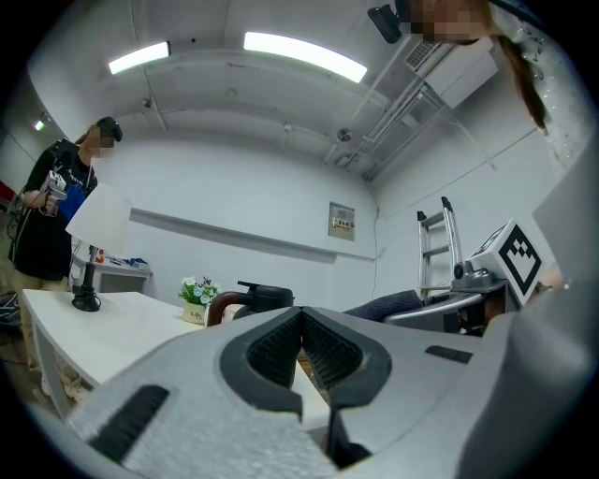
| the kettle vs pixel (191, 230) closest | the kettle |
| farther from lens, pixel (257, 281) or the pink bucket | not in view |
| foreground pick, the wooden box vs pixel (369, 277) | no wooden box in this image |
